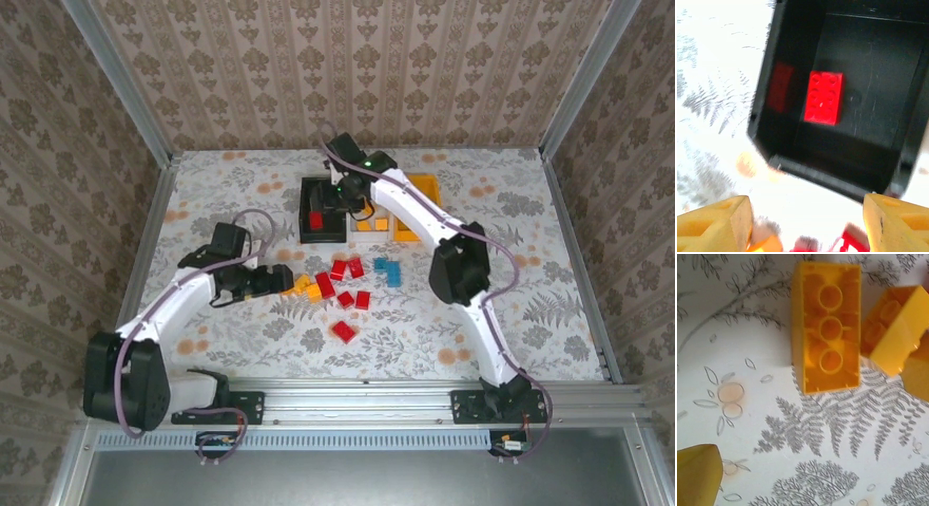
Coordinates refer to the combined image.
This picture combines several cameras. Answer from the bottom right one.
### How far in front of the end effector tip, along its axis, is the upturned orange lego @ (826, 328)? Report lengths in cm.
6.2

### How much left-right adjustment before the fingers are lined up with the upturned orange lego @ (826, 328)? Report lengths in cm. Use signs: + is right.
-1.1

